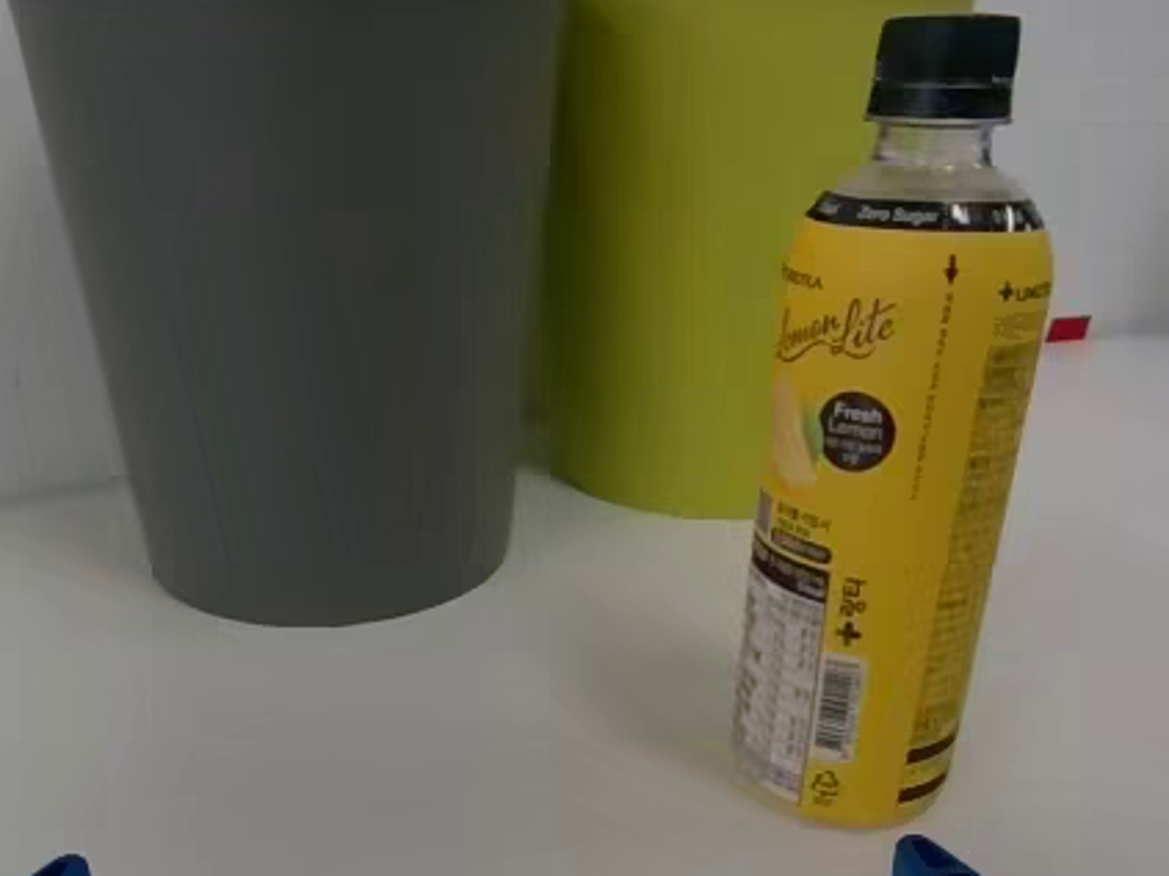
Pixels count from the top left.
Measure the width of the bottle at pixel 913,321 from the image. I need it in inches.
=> 2.3 inches
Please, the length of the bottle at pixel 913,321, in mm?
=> 203 millimetres
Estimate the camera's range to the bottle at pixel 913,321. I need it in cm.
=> 24.3 centimetres
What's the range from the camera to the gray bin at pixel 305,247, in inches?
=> 13.6 inches
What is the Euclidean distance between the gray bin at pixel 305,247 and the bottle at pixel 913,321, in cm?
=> 19.2 centimetres
